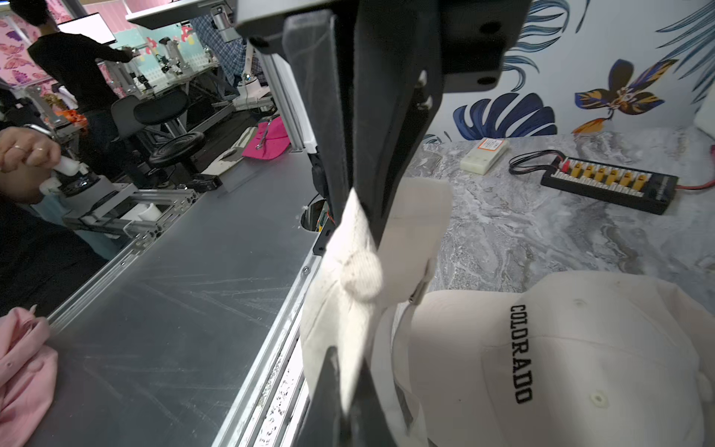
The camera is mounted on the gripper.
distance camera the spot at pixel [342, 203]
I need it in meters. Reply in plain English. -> Looking through the camera, the spot at pixel [342, 203] is about 0.094 meters away.
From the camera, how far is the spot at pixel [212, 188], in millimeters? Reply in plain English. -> The spot at pixel [212, 188] has a depth from the camera of 685 millimeters.
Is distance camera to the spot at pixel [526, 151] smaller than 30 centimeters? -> no
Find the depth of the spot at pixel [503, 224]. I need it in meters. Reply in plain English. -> The distance between the lens and the spot at pixel [503, 224] is 0.381 meters.
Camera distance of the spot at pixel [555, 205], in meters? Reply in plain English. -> Relative to the camera, the spot at pixel [555, 205] sits at a depth of 0.384 meters.
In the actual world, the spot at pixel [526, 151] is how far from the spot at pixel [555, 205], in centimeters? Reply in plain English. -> The estimated distance from the spot at pixel [555, 205] to the spot at pixel [526, 151] is 15.2 centimeters.
